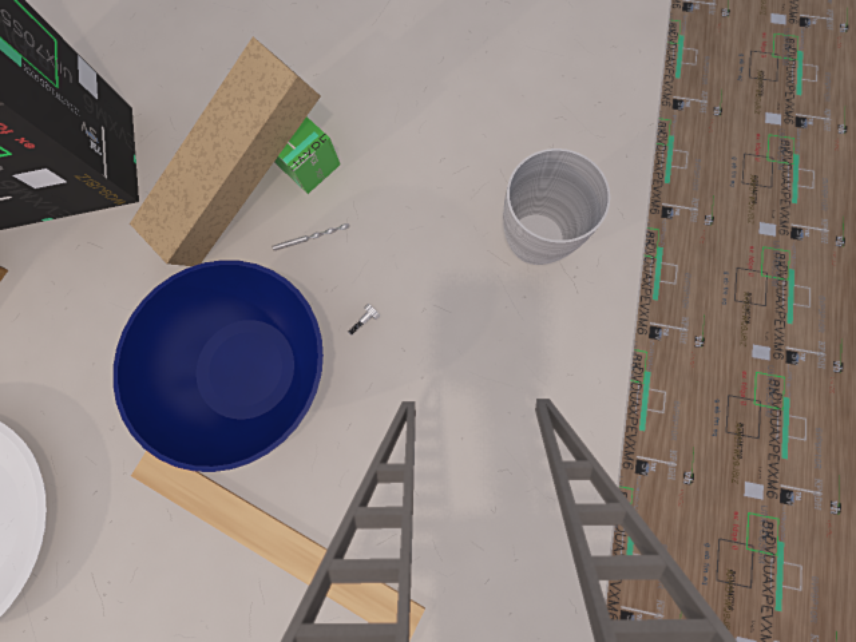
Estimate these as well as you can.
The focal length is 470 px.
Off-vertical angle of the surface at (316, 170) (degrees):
0
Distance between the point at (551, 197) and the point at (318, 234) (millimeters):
160
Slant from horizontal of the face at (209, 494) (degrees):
0
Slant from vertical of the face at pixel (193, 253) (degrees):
0
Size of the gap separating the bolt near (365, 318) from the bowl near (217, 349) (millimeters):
24
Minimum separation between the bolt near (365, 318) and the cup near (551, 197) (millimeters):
95
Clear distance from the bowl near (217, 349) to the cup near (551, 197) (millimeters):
124
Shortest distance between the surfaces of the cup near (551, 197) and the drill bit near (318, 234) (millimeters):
107
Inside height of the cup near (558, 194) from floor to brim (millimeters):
63
